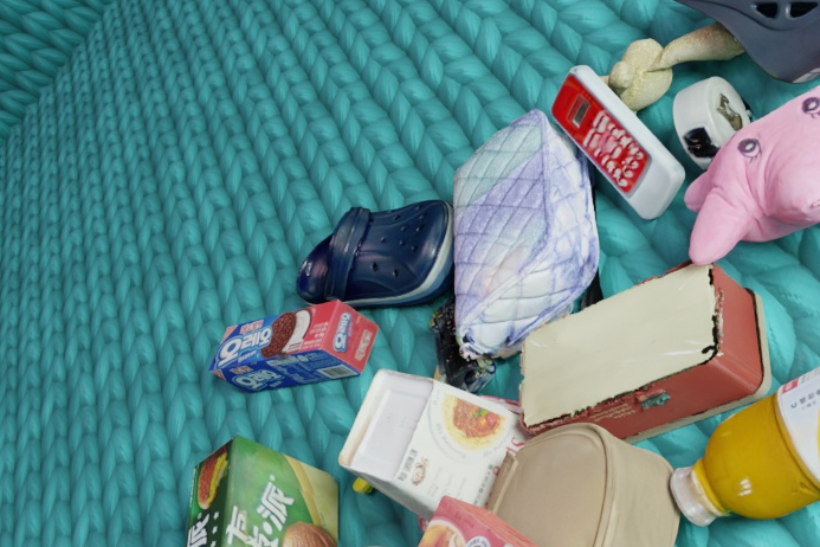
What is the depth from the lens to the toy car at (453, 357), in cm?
91.6
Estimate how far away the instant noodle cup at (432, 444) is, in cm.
79.2
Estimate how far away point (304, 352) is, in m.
1.07
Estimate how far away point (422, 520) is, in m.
0.89
